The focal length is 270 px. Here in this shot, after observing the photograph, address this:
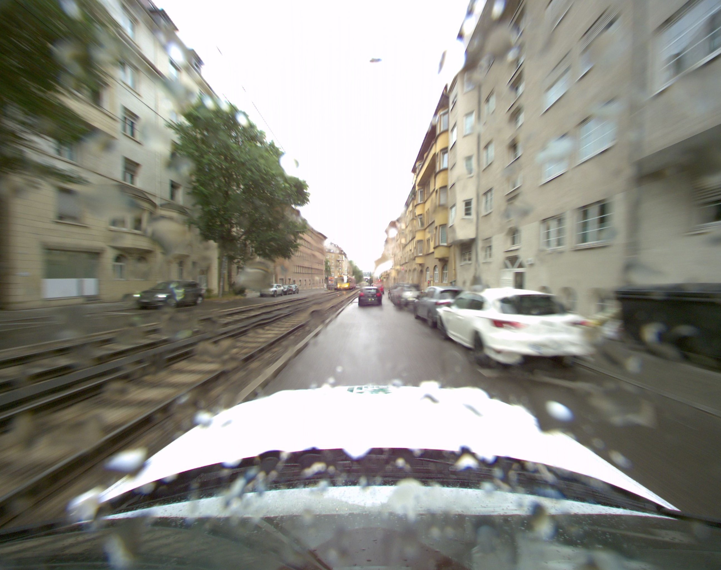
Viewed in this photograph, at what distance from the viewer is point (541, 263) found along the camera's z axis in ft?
34.4

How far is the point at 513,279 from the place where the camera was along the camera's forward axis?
1411 centimetres

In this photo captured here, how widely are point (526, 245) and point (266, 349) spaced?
36.1 ft

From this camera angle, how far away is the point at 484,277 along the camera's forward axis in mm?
15701

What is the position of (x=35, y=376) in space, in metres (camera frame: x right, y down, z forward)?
(-5.37, 1.49, 4.38)

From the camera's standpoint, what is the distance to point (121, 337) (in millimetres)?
7548

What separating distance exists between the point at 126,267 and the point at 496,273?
23.4 metres

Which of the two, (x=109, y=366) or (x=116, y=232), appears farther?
(x=116, y=232)

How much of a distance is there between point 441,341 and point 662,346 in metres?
4.20

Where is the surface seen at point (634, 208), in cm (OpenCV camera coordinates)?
(678, -187, 679)

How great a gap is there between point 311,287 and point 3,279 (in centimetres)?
6261

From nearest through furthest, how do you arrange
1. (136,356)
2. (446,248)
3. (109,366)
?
(109,366), (136,356), (446,248)

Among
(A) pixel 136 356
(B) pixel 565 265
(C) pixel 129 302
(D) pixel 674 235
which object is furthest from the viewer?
(C) pixel 129 302

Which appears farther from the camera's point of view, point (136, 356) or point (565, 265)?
point (565, 265)

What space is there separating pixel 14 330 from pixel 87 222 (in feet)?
31.1

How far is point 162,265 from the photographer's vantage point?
21249 mm

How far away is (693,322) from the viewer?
4601mm

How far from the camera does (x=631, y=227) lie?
6.81m

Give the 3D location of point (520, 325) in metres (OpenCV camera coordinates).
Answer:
(2.61, 0.70, 4.54)

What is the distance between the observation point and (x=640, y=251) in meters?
6.67

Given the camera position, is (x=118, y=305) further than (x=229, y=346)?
Yes

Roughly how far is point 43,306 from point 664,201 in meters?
24.1

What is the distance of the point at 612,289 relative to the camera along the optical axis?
241 inches
